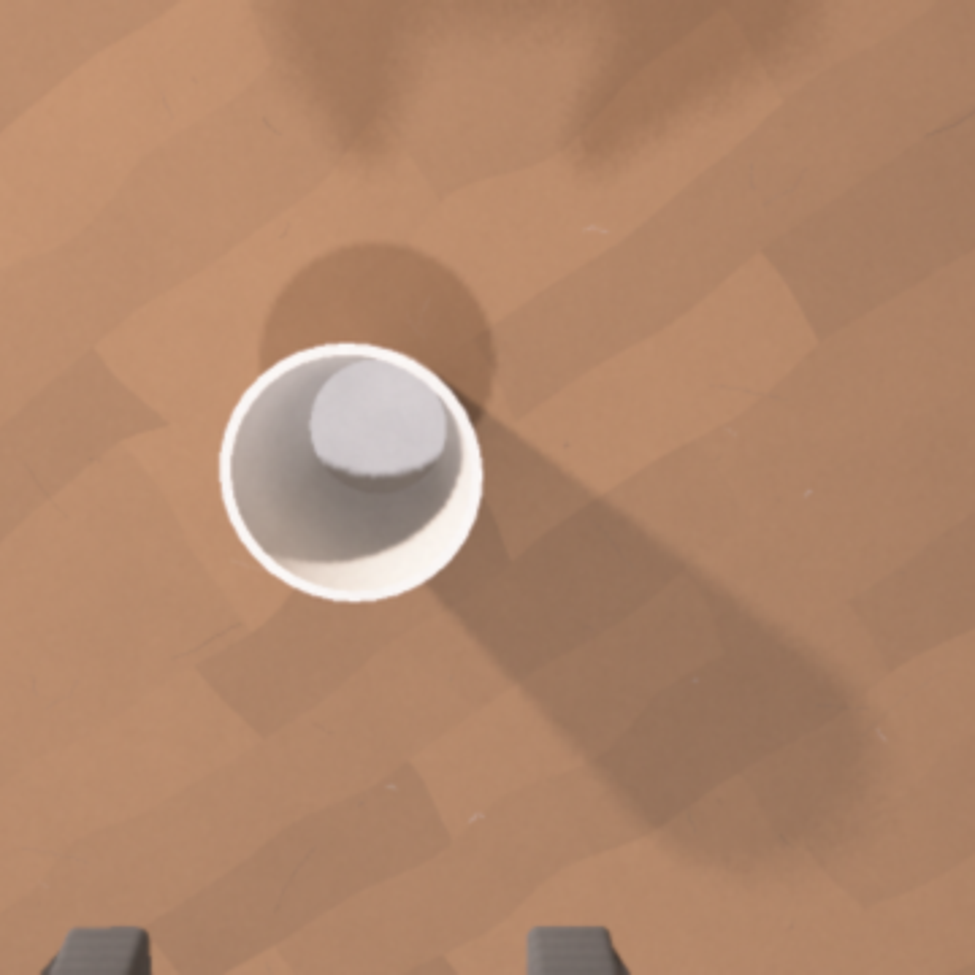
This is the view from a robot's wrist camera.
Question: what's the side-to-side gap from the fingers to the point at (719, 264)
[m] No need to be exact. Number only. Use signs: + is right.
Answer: +0.11

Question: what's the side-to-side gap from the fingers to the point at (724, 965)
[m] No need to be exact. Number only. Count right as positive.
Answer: +0.13

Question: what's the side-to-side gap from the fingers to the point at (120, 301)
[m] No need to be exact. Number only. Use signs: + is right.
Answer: -0.10

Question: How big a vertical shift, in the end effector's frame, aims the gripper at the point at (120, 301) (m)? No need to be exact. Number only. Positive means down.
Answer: -0.04

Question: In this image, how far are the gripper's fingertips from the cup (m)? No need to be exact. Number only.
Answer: 0.31

